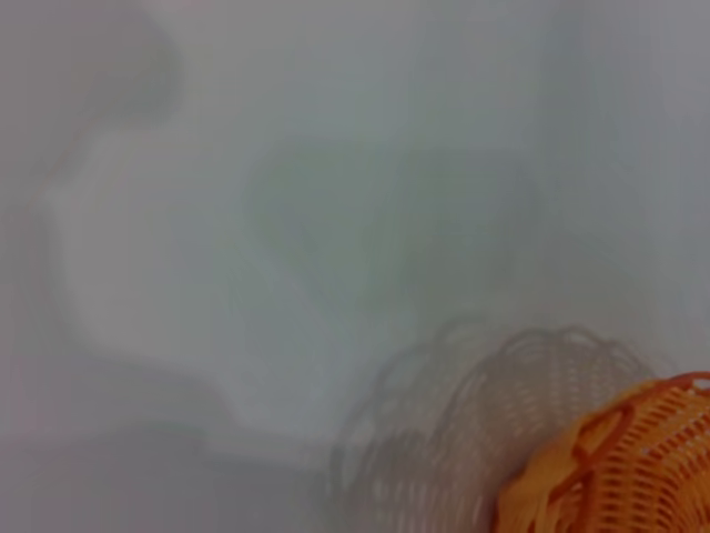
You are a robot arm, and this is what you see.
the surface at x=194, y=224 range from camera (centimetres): 14.8
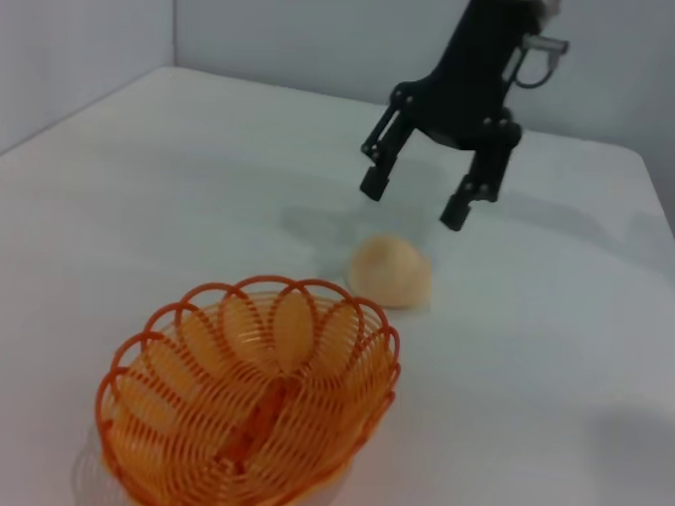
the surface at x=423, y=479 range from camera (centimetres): 35.5
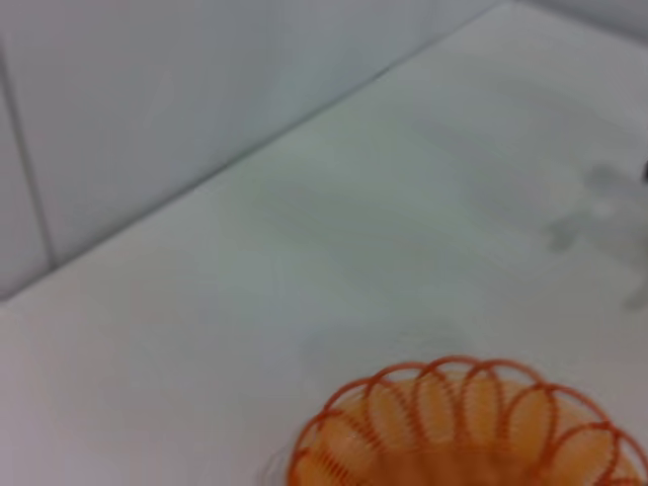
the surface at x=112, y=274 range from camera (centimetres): 39.8
